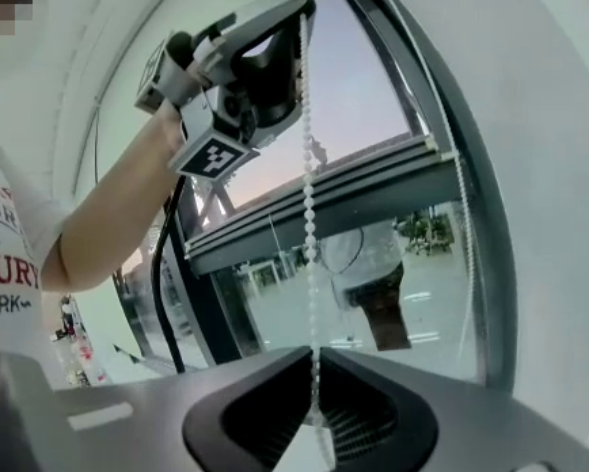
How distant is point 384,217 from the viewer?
37.9cm

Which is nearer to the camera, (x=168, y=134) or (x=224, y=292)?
(x=168, y=134)

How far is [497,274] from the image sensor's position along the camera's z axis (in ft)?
0.929

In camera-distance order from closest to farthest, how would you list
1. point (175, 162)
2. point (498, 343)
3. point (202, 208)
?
point (175, 162)
point (498, 343)
point (202, 208)

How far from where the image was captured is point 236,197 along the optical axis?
1.944 feet

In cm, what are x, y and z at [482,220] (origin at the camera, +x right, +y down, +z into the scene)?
(35.2, -3.6, 29.5)

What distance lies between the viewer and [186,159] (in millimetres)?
156

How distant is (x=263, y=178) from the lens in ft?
1.765

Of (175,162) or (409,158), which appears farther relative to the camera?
(409,158)

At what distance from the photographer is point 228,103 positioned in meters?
0.152

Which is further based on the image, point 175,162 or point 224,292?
point 224,292

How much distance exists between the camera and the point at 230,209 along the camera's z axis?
0.611 metres

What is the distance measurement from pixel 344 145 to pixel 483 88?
0.288 m

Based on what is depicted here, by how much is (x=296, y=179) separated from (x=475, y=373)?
0.809 m

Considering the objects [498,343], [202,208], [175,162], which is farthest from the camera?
[202,208]

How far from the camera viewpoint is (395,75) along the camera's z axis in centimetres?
33.5

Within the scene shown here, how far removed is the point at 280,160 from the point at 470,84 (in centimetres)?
43.3

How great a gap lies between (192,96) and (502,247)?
482 mm

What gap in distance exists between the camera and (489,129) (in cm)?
22.6

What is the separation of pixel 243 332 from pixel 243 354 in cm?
9.5

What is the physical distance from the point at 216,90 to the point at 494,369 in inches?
28.67

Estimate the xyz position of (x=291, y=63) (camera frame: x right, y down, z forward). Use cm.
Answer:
(-0.7, -15.2, 15.3)

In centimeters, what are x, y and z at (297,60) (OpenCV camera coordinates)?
(-0.1, -15.7, 15.4)
